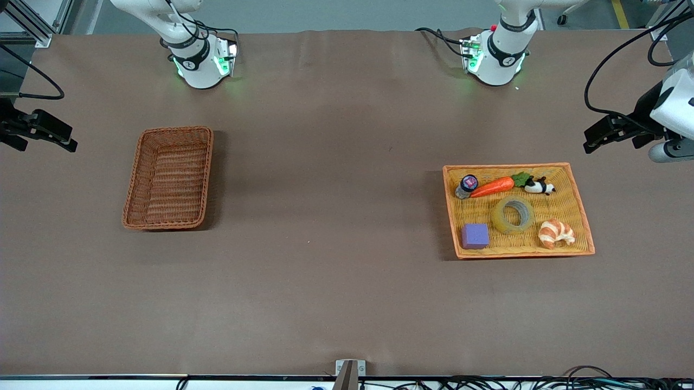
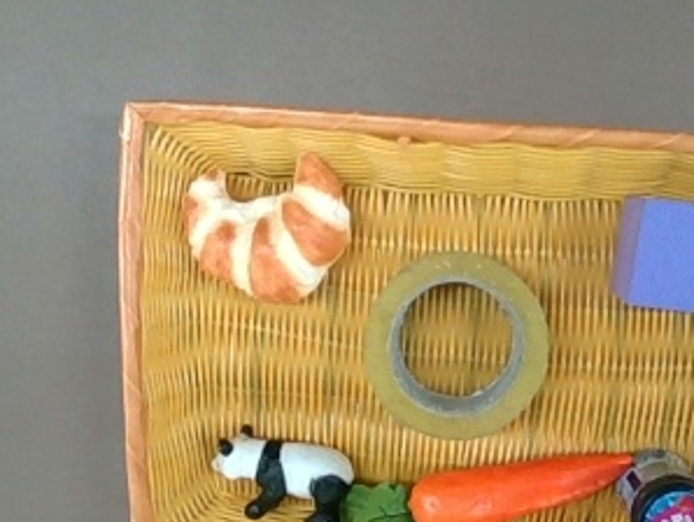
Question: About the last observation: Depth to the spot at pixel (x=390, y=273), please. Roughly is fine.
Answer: About 59 cm.

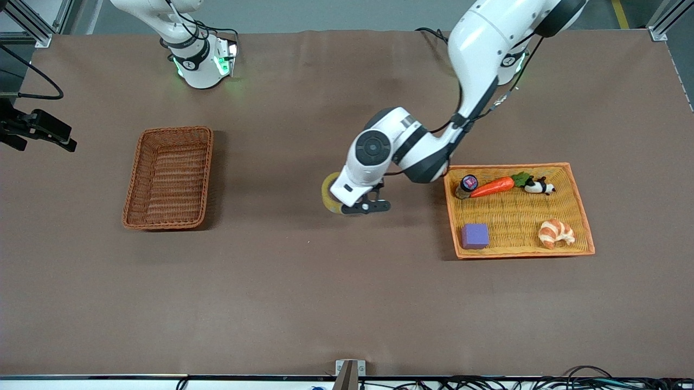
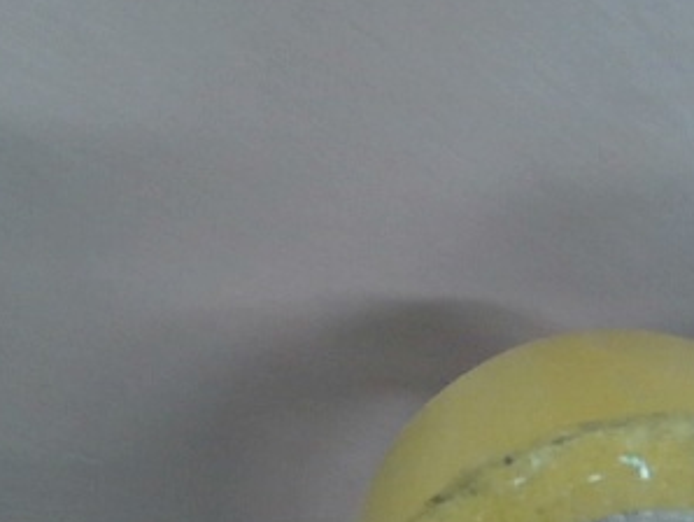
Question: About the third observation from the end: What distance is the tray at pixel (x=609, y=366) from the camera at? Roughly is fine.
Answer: 57 cm, roughly.

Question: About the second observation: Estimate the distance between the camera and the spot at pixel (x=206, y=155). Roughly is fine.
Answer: It's 58 cm away.

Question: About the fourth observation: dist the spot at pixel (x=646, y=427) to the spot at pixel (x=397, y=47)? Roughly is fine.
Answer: roughly 13 cm

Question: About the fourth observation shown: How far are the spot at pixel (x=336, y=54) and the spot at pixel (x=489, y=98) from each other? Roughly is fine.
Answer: 4 cm

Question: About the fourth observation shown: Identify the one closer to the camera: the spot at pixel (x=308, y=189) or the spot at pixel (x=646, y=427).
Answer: The spot at pixel (x=646, y=427).

